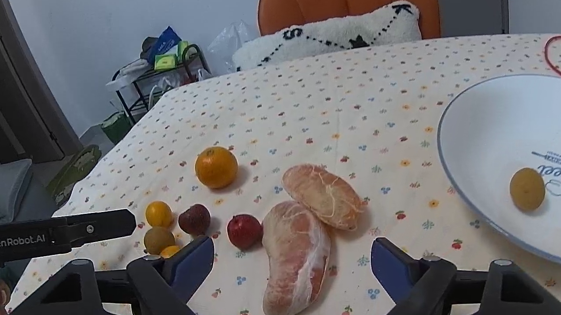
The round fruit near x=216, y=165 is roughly 3.9 cm across.
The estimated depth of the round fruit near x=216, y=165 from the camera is 28.5 cm.
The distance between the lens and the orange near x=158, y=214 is 26.7 cm.
